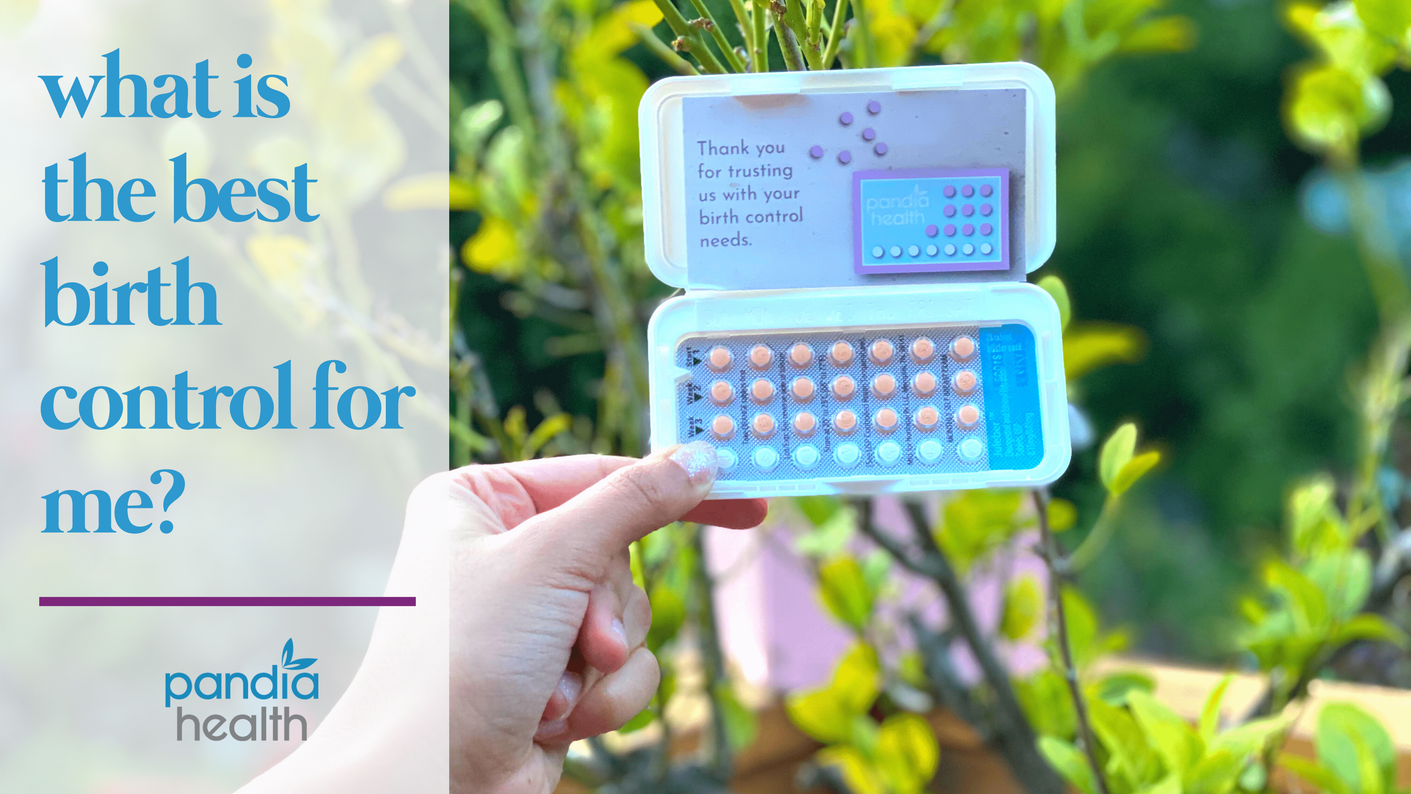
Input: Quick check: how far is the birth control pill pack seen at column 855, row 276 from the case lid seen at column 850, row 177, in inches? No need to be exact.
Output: 1 in.
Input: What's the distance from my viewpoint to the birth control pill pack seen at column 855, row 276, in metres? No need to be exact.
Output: 0.36 m.
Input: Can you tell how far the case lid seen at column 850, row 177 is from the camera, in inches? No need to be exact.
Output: 14 in.
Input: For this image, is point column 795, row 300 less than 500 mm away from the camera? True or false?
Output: True.
